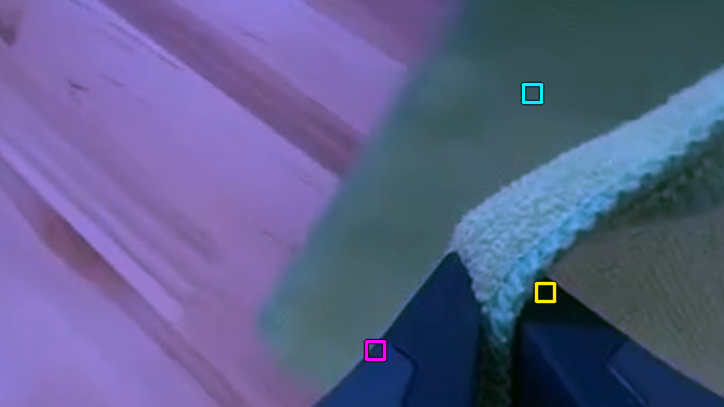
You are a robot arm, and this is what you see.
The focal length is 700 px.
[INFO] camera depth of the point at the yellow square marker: 3.4in
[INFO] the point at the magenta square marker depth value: 2.9in
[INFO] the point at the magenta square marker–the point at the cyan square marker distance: 5.7in
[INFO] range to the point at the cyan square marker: 7.9in
